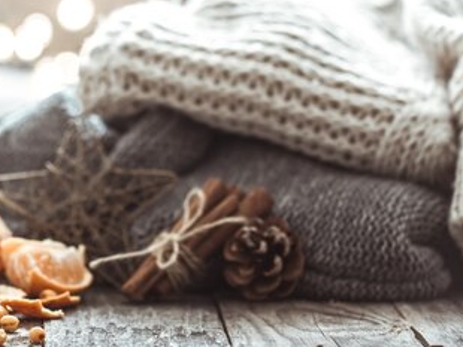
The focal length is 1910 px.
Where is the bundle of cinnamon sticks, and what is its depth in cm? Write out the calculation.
Location: (202, 241)
Edge pixels: (129, 296), (260, 187)
Size in the image = √((260 - 129)² + (296 - 187)²) = 170 px
Real size ≈ 9.7 cm
Depth = focal length × real size / size in the image = 1910 × 9.7 / 170 = 109.0 cm
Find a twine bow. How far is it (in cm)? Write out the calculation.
Location: (175, 241)
Edge pixels: (91, 268), (245, 217)
Size in the image = √((245 - 91)² + (268 - 217)²) = 162 px
Real size ≈ 9.1 cm
Depth = focal length × real size / size in the image = 1910 × 9.1 / 162 = 107.3 cm
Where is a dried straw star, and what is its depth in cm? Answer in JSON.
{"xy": [81, 195], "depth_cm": 113.9}
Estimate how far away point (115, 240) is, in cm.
113.6
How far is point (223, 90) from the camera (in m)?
1.12
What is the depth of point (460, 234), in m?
1.08
